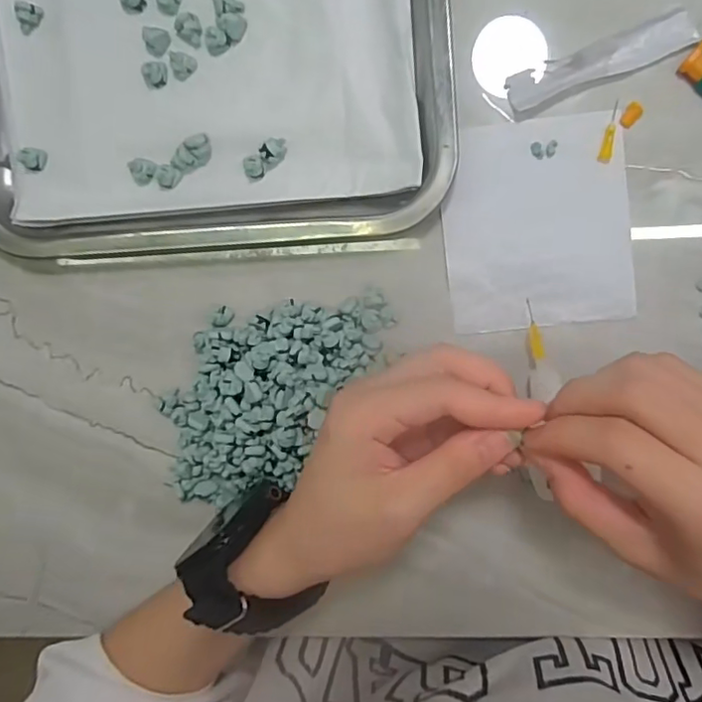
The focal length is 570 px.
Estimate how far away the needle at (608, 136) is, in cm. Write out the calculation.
Endpoints: (617, 100), (599, 162)
Real size: about 3.4 cm
Size in the image = sqrt((617 - 599)^2 + (162 - 100)^2) = 65 px
Distance = focal length * real size / size in the image = 570 * 3.4 / 65 = 29.8 cm
